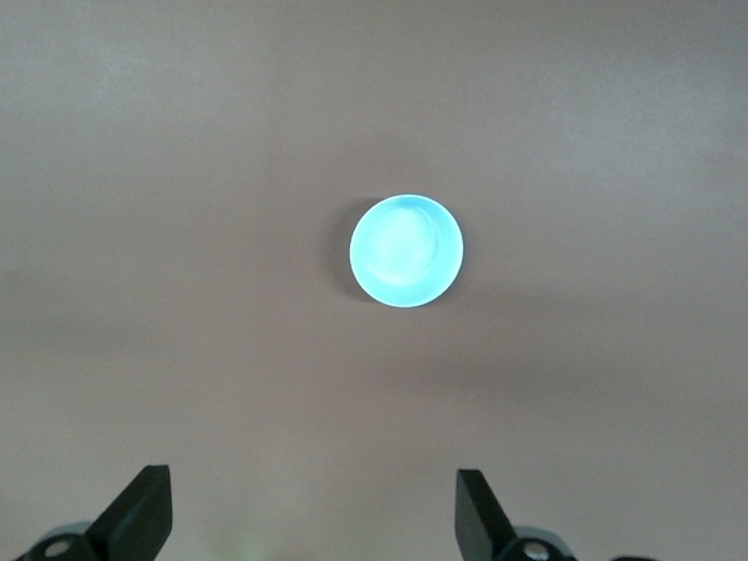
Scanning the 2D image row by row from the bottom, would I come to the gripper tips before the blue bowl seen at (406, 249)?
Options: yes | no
yes
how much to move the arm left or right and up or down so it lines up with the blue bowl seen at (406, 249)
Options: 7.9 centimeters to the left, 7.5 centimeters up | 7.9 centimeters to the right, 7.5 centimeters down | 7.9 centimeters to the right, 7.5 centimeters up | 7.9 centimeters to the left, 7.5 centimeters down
7.9 centimeters to the right, 7.5 centimeters up
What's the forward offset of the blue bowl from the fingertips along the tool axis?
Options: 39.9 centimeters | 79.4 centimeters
39.9 centimeters
